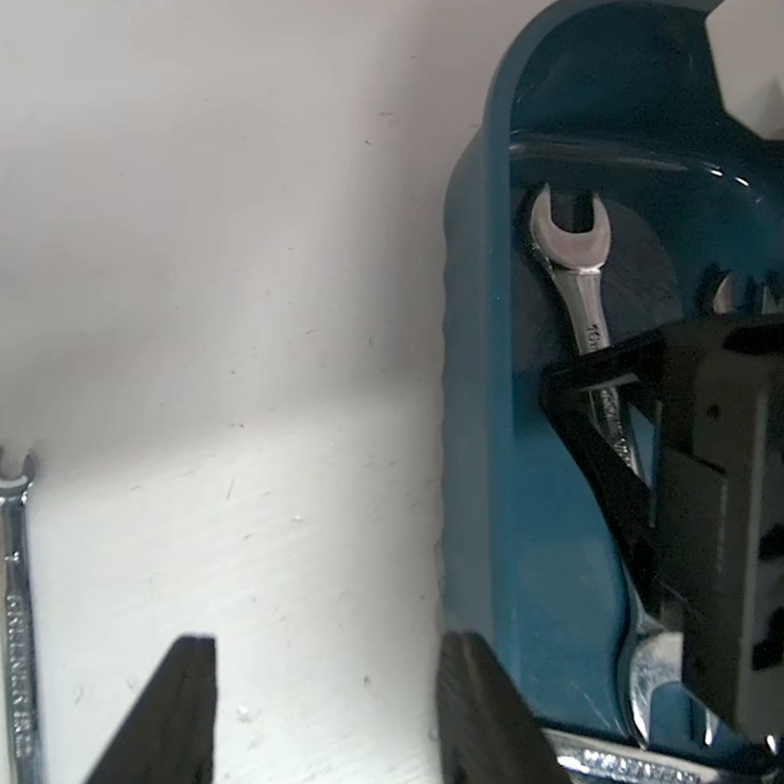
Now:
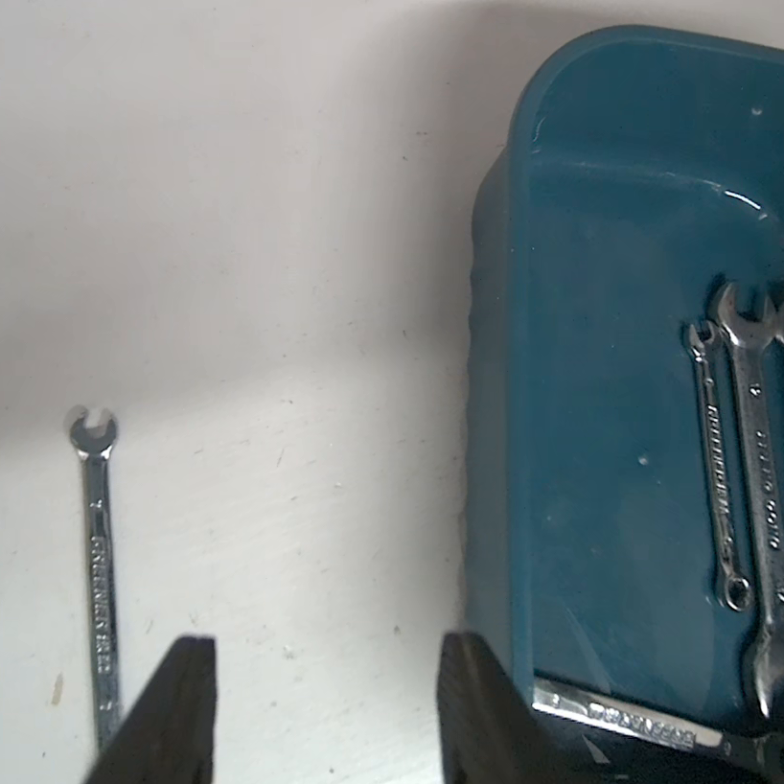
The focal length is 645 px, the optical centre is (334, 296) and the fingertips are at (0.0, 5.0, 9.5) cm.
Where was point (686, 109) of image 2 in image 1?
[676, 81]
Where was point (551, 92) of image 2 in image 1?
[531, 63]
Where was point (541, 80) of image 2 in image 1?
[519, 50]
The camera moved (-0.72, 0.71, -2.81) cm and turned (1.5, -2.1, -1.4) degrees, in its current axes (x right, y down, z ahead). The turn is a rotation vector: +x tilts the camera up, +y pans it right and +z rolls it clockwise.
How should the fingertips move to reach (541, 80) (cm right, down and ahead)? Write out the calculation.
In image 1: (519, 50)
Lens distortion: small
Corrected for the turn = (519, 50) rotated by (-1.5, 2.1, 1.4) degrees = (549, 71)
Disparity in y = 71 − 80 = -9 px, too small to triangulate
Depth by eye ≈ 19.4 cm
Right of the camera ≈ 6.2 cm
Down from the camera ≈ -6.1 cm
Offset = (right, down, depth) − fingertips = (6.2, -6.1, 19.4) − (0.0, 5.0, 9.5) = (6.2, -11.1, 9.9) cm
Between the fingers? no
